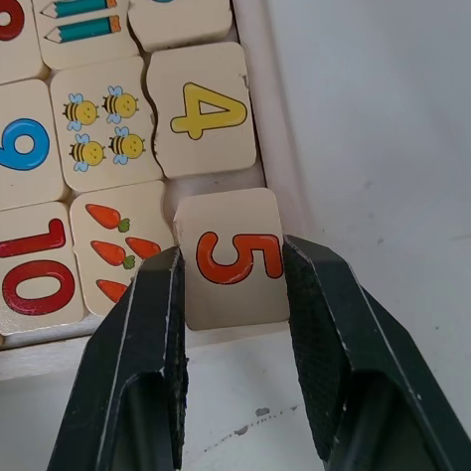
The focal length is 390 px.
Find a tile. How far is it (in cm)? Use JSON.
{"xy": [229, 232], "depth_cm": 9.9}
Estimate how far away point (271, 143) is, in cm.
11.1
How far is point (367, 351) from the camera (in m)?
0.06
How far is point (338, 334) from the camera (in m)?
0.06
